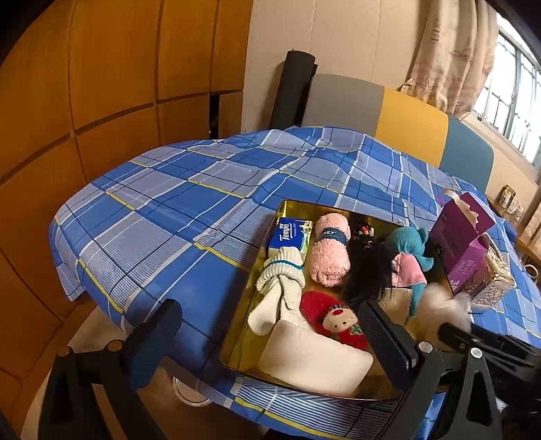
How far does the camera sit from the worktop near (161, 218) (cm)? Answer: Roughly 36.2 cm
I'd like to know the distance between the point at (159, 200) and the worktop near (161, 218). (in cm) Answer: Roughly 7.0 cm
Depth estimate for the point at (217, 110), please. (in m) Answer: Roughly 1.076 m
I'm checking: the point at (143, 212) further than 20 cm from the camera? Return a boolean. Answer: True
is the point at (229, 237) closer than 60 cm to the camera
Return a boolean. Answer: True
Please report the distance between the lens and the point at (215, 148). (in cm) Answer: Roughly 69.1 cm
